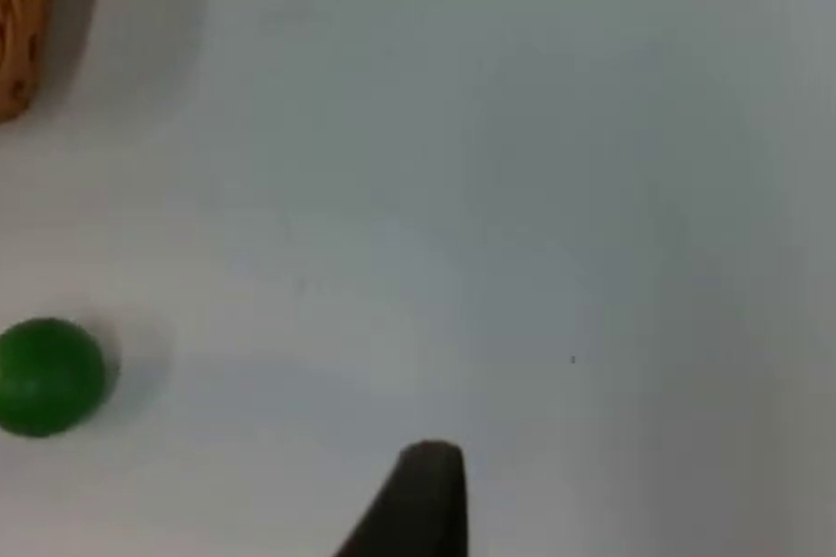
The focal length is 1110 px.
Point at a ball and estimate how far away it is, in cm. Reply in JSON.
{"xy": [44, 378], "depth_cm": 40.2}
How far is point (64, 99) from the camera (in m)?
0.48
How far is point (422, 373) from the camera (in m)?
0.43
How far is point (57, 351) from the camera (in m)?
0.41
